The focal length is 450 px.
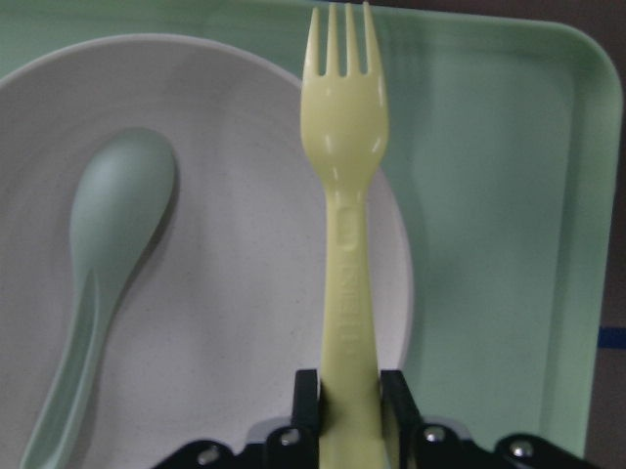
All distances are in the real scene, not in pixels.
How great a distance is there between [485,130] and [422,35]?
0.05 meters

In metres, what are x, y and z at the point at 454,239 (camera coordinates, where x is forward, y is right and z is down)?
(0.200, 0.061, 0.002)

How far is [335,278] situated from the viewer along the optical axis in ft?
0.47

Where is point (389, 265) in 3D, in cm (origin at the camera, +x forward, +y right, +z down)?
(18.2, 3.0, 1.2)

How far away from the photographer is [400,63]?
7.67 inches

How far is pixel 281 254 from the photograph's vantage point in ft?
0.64

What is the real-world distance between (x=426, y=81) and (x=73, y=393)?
0.658 ft

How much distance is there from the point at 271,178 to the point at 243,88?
38 millimetres

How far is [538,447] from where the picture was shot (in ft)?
0.34

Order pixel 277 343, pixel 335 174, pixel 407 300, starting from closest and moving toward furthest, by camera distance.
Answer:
pixel 335 174, pixel 407 300, pixel 277 343

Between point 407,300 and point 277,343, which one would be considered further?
point 277,343

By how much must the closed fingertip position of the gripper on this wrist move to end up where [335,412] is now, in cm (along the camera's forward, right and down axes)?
(-2.2, -0.6, -0.4)

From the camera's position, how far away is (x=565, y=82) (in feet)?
0.65

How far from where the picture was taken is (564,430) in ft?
0.66

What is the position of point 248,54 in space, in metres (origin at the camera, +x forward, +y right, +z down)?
(0.168, -0.024, -0.068)

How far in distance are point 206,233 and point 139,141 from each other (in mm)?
46

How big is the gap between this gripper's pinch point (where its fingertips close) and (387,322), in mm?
36

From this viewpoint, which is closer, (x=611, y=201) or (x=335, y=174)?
(x=335, y=174)

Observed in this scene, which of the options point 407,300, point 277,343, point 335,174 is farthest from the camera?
point 277,343

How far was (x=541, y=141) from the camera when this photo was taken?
199 mm

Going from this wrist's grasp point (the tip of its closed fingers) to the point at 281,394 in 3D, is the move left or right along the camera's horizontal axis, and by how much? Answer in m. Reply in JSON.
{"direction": "left", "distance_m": 0.027}

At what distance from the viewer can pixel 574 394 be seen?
20.2 centimetres

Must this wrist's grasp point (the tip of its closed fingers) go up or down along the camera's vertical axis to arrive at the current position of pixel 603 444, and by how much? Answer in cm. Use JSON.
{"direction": "down", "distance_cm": 3.8}

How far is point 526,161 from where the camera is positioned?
0.654ft

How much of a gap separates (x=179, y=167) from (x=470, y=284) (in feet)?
0.45

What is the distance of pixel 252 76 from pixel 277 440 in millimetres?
129

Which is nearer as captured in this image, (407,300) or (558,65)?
(407,300)
